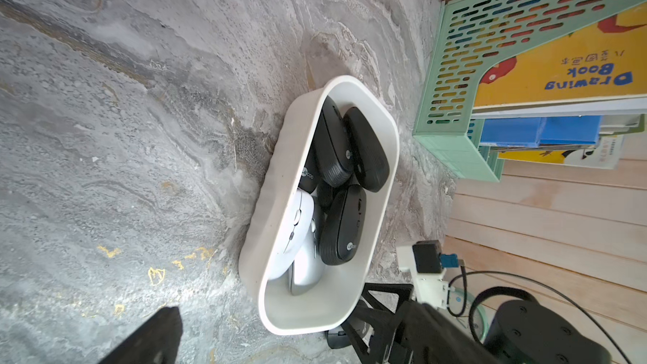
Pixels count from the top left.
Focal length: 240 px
Q1. Need the left-right offset of the white storage box seen at 316,311 wrt the fingertips. Report lengths in centimetres.
A1. right by 2.6 centimetres

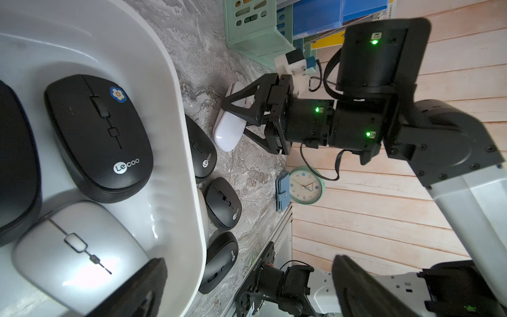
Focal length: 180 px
Q2. Need the left-right offset of the black mouse seen at 104,147 wrt the fingertips. Report lengths in centimetres.
A2. left by 11.1 centimetres

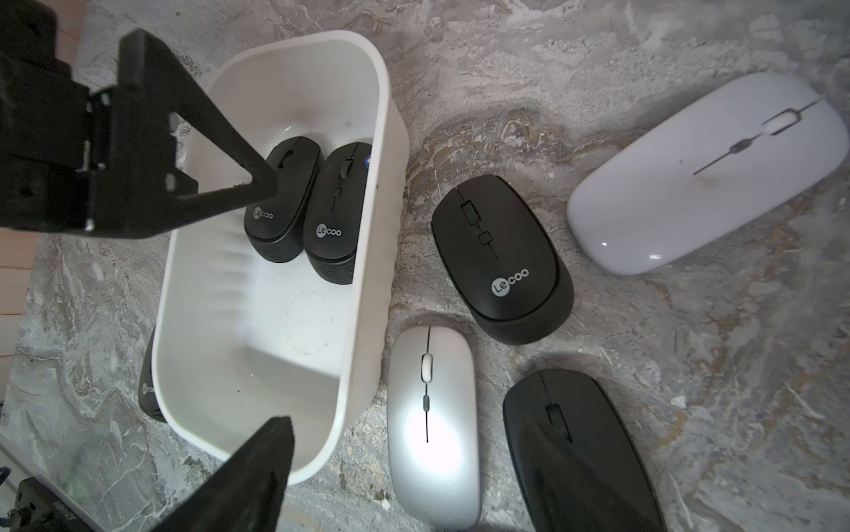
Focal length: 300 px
Q3. Need the left-right offset of the black mouse seen at 509,274 wrt the fingertips. Report lengths in centimetres.
A3. right by 5.3 centimetres

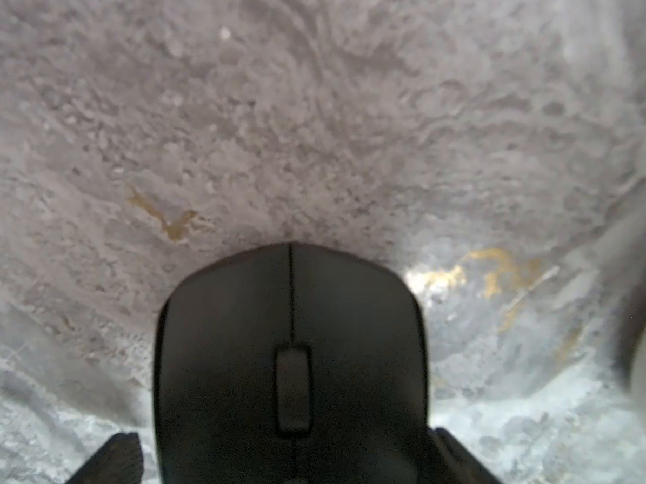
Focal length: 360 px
Q4. Need the left-right offset of the black mouse seen at 304,437 wrt the fingertips. Report lengths in centimetres.
A4. right by 0.5 centimetres

